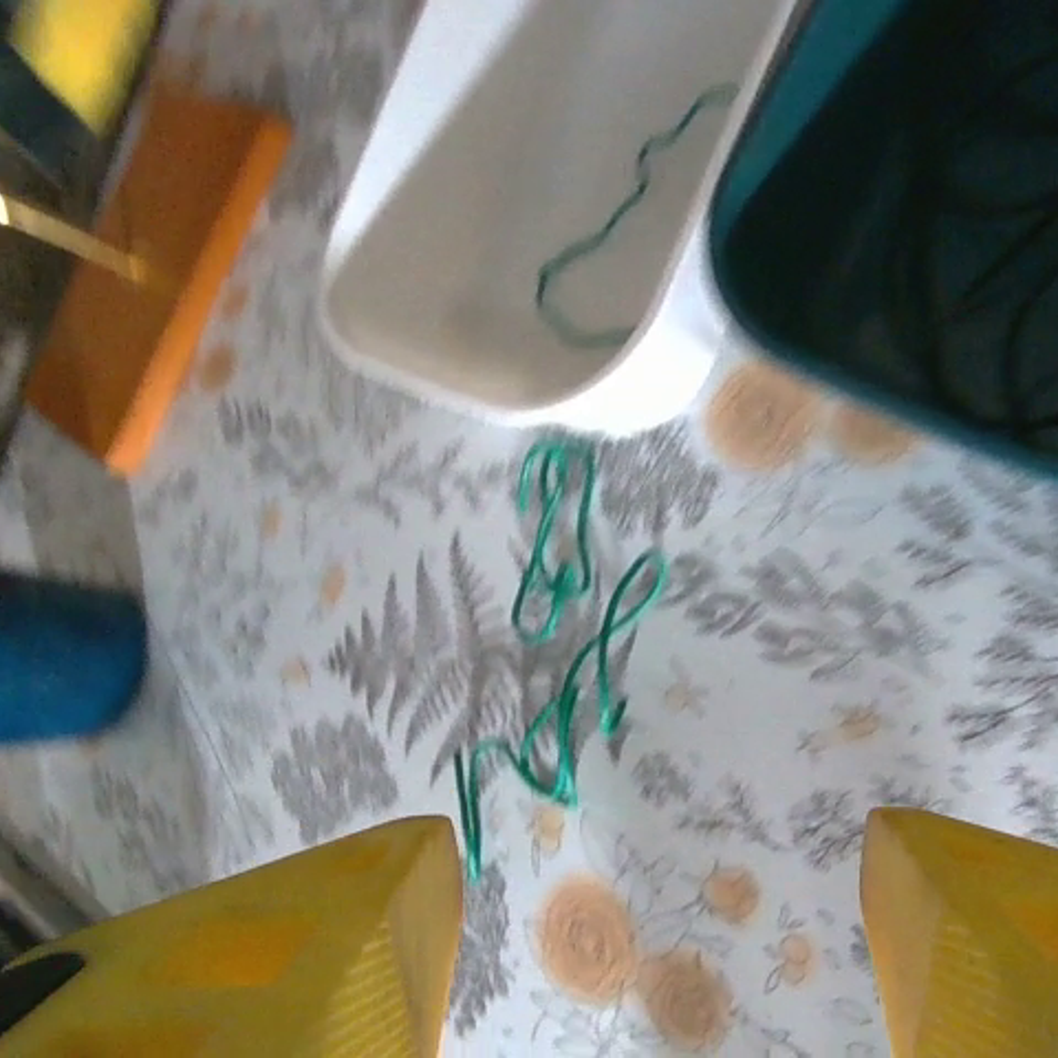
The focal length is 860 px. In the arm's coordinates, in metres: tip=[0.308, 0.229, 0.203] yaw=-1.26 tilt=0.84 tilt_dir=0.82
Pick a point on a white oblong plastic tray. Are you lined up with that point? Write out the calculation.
White oblong plastic tray: at (600, 380)
Going straight down, the gripper lands at: (956, 795)
Gap right in the picture ≈ -0.078 m
Gap up in the picture ≈ 0.122 m
Picture right, in the arm's axes = (cos(yaw), sin(yaw)) = (cos(-1.26), sin(-1.26)) = (0.306, -0.952)
Picture up, in the arm's axes = (-sin(yaw), cos(yaw)) = (0.952, 0.306)
Move = gap right × picture right + gap up × picture up = -0.078 × (0.306, -0.952) + 0.122 × (0.952, 0.306) = (0.092, 0.112) m
Goal = tip + move = (0.308, 0.229) + (0.092, 0.112) = (0.400, 0.341) m
Length of the move = √(0.092² + 0.112²) = 0.145 m
Lined up (within 0.02 m)? 0.145 ≥ 0.02, so no
